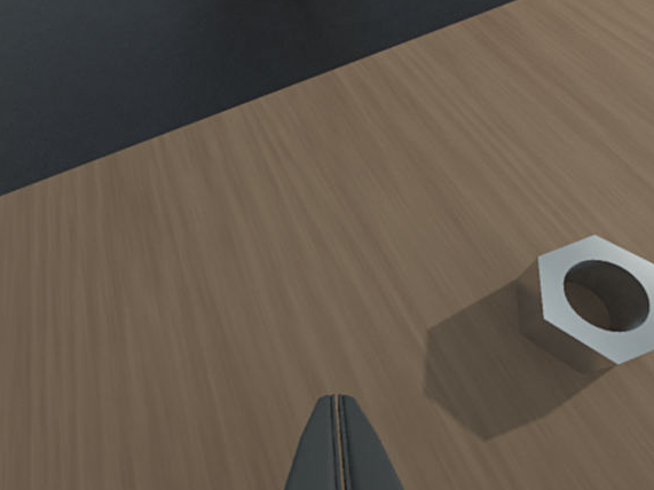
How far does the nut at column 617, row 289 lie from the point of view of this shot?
12.2 centimetres

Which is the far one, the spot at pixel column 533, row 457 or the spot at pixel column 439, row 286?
the spot at pixel column 439, row 286

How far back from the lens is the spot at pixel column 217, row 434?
12.3 centimetres

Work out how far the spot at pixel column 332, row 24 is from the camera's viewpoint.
131.5 centimetres

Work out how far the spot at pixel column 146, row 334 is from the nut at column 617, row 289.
18.0 centimetres

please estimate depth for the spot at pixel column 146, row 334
14.4 centimetres

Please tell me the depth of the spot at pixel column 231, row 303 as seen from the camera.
14.6 centimetres

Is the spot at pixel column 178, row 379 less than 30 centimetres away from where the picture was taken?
yes

